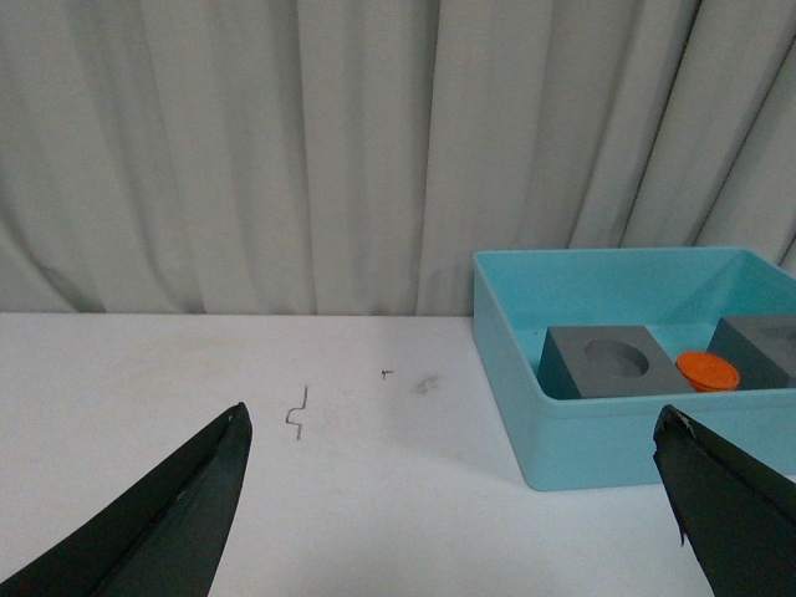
Relative to where the gripper currently aims, the box seen at 573,444 lies 4.7 inches right and 7.7 inches down.
Only counting the approach direction, the box seen at 573,444 is forward of the fingertip plane by 7.2 inches.
